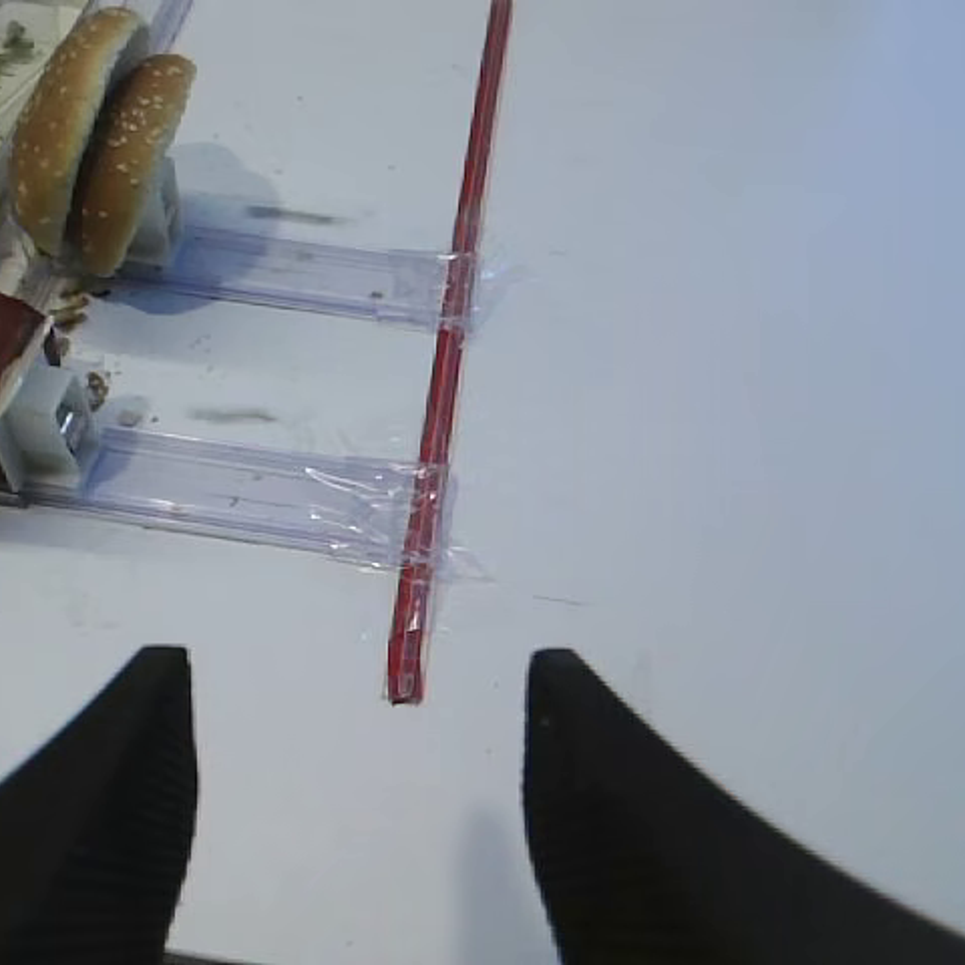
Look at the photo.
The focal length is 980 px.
the bun seen at <121, 171> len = 8 centimeters
